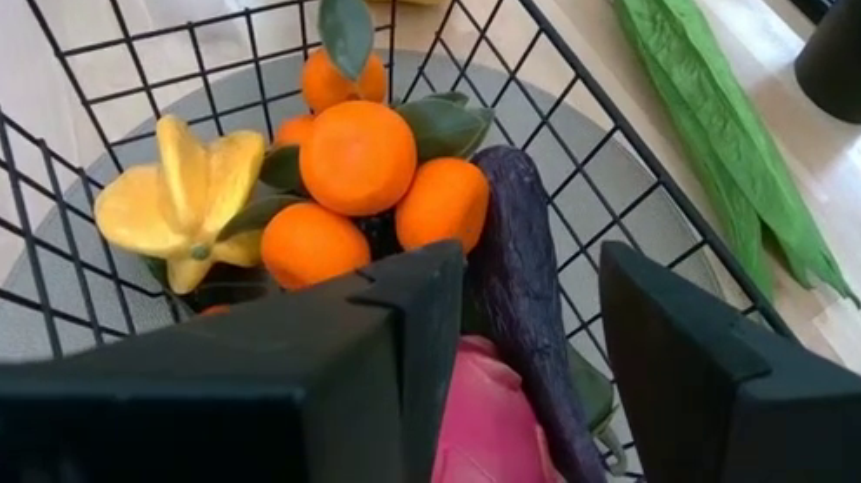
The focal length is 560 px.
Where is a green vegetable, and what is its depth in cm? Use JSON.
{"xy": [736, 160], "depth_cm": 35.2}
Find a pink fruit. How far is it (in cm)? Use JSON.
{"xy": [493, 450], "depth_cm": 18.4}
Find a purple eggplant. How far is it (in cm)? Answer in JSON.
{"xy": [512, 259], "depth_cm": 22.9}
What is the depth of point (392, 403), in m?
0.062
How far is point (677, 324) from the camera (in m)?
0.071
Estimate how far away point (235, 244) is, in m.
0.218
